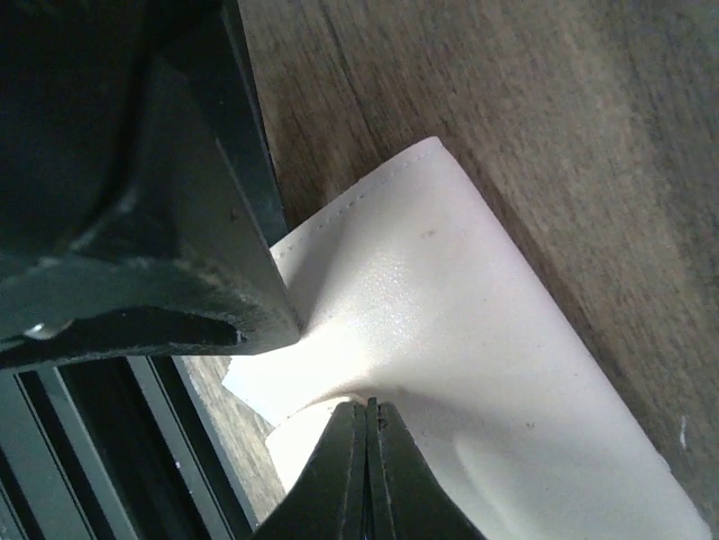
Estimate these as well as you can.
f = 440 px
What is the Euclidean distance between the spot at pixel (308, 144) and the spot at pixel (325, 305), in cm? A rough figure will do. Roughly 4 cm in a straight line.
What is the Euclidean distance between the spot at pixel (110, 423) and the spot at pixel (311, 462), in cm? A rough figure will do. Roughly 11 cm in a straight line.
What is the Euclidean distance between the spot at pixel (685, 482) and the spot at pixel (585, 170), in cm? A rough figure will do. Roughly 8 cm in a straight line.
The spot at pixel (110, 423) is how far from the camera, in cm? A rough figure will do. Looks like 15 cm.
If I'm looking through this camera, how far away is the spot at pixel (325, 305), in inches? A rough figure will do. It's about 4 in away.
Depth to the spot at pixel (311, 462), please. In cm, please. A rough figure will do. It's 7 cm away.
